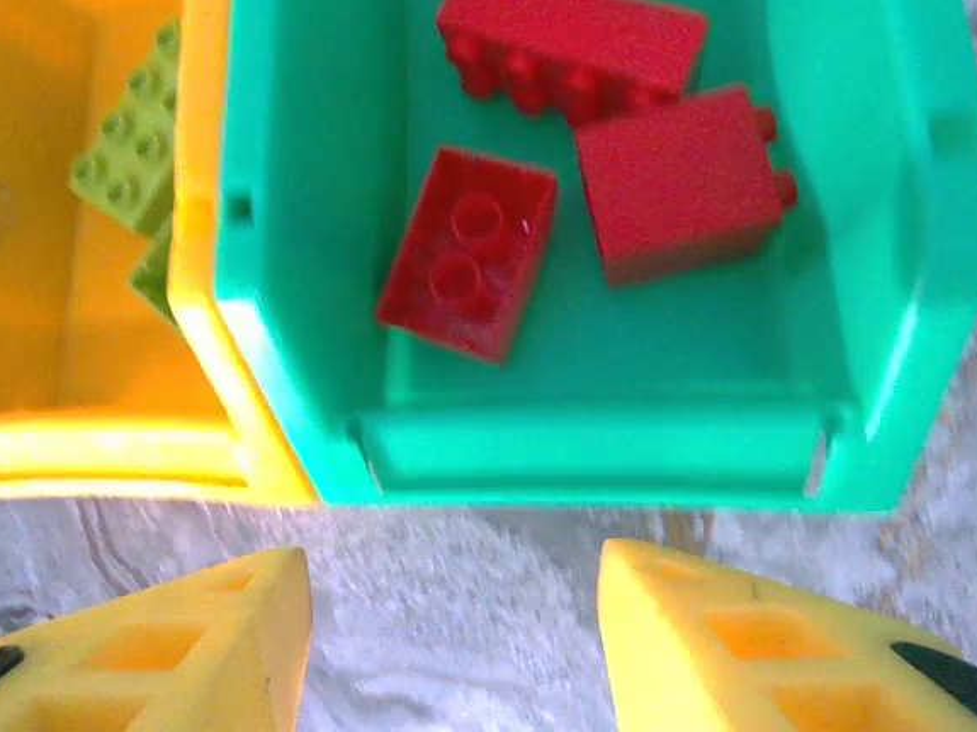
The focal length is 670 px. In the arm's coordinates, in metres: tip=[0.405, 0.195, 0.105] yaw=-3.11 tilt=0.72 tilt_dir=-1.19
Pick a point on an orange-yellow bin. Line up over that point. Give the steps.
Orange-yellow bin: at (55, 444)
Going straight down, the gripper lands at: (548, 528)
Offset right in the picture ≈ -0.118 m
Offset up in the picture ≈ 0.023 m
Picture right, in the arm's axes = (cos(yaw), sin(yaw)) = (cos(-3.11), sin(-3.11)) = (-1.000, -0.032)
Picture up, in the arm's axes = (-sin(yaw), cos(yaw)) = (0.032, -1.000)
Move = offset right × picture right + offset up × picture up = -0.118 × (-1.000, -0.032) + 0.023 × (0.032, -1.000) = (0.119, -0.019) m
New position = tip + move = (0.405, 0.195) + (0.119, -0.019) = (0.524, 0.176) m
Distance to move = √(0.119² + (-0.019)²) = 0.121 m
Lined up before moving (within 0.02 m)? 0.121 ≥ 0.02, so no
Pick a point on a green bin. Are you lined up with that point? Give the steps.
Green bin: at (581, 447)
Going straight down, the gripper lands at: (548, 528)
Offset right in the picture ≈ 0.014 m
Offset up in the picture ≈ 0.020 m
Picture right, in the arm's axes = (cos(yaw), sin(yaw)) = (cos(-3.11), sin(-3.11)) = (-1.000, -0.032)
Picture up, in the arm's axes = (-sin(yaw), cos(yaw)) = (0.032, -1.000)
Move = offset right × picture right + offset up × picture up = 0.014 × (-1.000, -0.032) + 0.020 × (0.032, -1.000) = (-0.013, -0.020) m
New position = tip + move = (0.405, 0.195) + (-0.013, -0.020) = (0.392, 0.175) m
Distance to move = √((-0.013)² + (-0.020)²) = 0.024 m
Lined up (within 0.02 m)? 0.024 ≥ 0.02, so no
